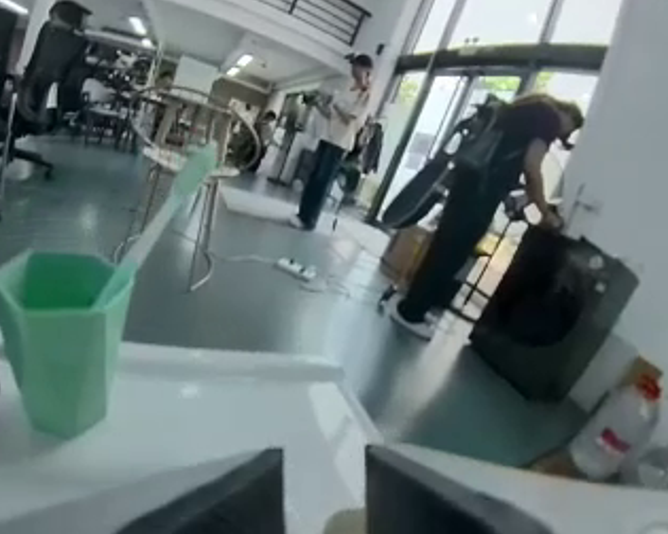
The spot at pixel <124, 240> from the spot at pixel <104, 136>, distance in feet? Reply in plain English. ~12.1 feet
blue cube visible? No.
Point to the green cup, then give the depth in feet. Don't guess: give 'none' if it isn't shown. <60, 333>, 0.4 feet
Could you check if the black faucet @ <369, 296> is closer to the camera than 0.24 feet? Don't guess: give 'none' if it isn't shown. none
i need the depth for the spot at pixel <418, 147>
(Unit: feet) Reply in plain English. Close to 13.8 feet.
